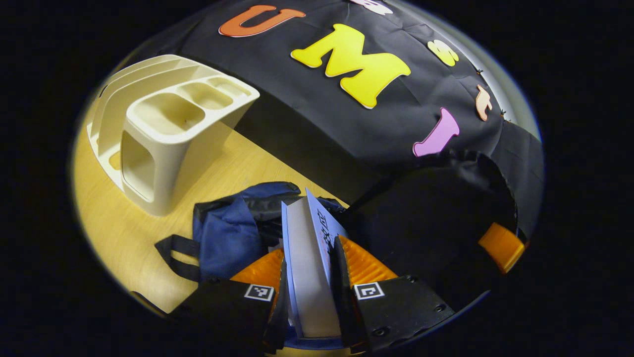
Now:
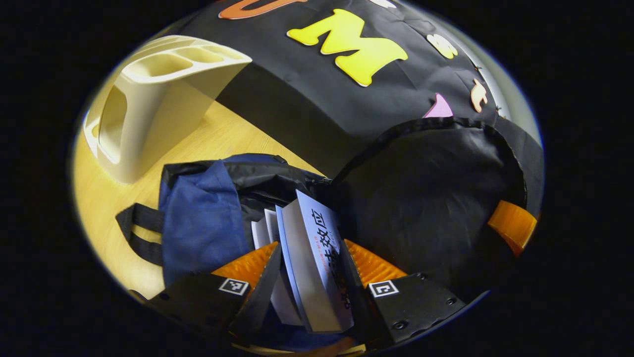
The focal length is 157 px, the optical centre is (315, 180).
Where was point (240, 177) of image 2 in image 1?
[258, 213]
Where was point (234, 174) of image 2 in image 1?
[253, 209]
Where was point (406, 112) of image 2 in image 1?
[413, 131]
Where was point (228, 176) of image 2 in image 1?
[248, 211]
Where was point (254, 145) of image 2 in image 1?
[269, 173]
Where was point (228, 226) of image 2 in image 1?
[249, 251]
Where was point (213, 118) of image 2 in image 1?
[229, 147]
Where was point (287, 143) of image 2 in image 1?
[299, 168]
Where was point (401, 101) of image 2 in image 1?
[406, 121]
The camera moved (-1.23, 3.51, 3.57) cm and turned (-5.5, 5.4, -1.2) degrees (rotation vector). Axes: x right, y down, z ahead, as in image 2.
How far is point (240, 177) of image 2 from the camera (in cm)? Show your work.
Same point in image 1: (258, 213)
Lens distortion: too large to triangulate
Depth by eye ≈ 19.2 cm
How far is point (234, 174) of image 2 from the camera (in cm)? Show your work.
Same point in image 1: (253, 209)
Lens distortion: too large to triangulate
Depth by eye ≈ 19.0 cm
